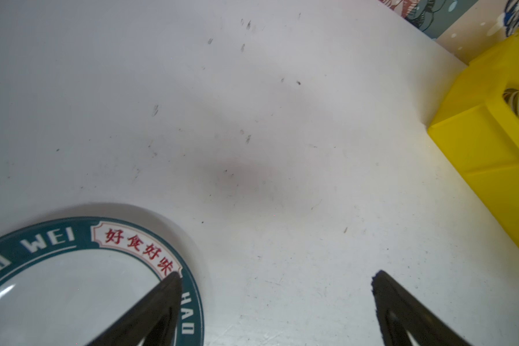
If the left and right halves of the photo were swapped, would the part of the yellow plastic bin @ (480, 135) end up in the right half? no
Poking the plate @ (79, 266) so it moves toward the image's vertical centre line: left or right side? left
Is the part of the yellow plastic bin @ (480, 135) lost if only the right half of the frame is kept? no
